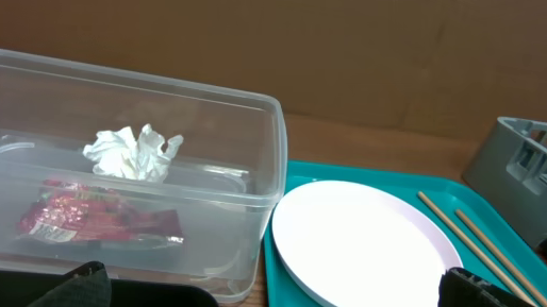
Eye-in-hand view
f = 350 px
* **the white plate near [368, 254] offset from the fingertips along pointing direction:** 193 millimeters.
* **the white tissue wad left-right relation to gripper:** Left.
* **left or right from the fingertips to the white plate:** Right.
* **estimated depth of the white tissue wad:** 328 millimeters.
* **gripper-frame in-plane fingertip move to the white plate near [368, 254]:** Right: 90 millimeters, down: 160 millimeters.
